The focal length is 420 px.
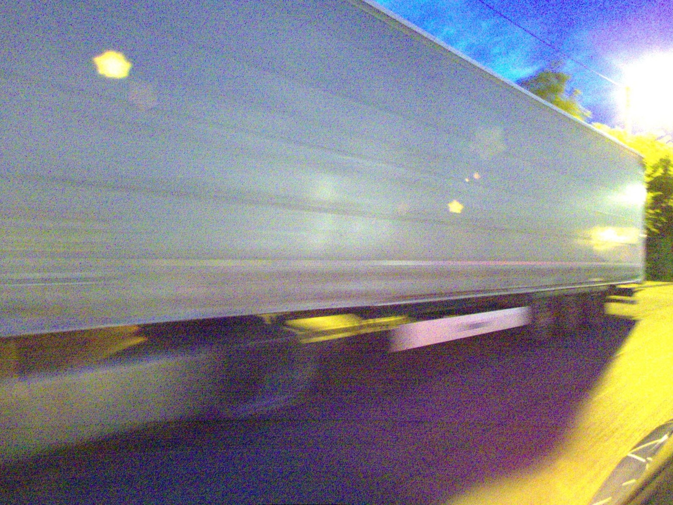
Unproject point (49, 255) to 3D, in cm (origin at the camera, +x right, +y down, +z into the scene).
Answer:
(-172, 2, 238)

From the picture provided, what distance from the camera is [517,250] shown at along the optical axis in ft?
21.4

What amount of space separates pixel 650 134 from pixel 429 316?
2293 centimetres

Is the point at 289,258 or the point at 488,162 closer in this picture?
the point at 289,258

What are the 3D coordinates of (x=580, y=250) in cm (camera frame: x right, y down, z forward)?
(445, -4, 804)

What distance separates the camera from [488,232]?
5919mm

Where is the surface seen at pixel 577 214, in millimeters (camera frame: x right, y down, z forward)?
(4380, -666, 7996)

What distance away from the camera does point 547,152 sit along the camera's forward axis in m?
7.32

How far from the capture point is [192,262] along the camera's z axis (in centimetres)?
293

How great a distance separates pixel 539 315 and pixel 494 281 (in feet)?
5.62

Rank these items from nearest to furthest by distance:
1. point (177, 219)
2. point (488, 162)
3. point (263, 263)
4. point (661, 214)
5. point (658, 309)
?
point (177, 219)
point (263, 263)
point (488, 162)
point (658, 309)
point (661, 214)

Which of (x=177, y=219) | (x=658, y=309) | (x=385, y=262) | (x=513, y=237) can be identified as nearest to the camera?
(x=177, y=219)

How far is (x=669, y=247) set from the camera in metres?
25.7

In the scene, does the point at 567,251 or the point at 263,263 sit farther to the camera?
the point at 567,251

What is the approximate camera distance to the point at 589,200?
8363 mm

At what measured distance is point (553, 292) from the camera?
7346mm

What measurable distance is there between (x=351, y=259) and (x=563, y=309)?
5.38 metres

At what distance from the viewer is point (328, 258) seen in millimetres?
3913

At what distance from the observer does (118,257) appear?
259 cm

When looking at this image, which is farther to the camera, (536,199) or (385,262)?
(536,199)

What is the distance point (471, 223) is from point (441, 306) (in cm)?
126

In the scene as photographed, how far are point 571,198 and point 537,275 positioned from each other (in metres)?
1.88

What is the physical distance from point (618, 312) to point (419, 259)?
9102 mm
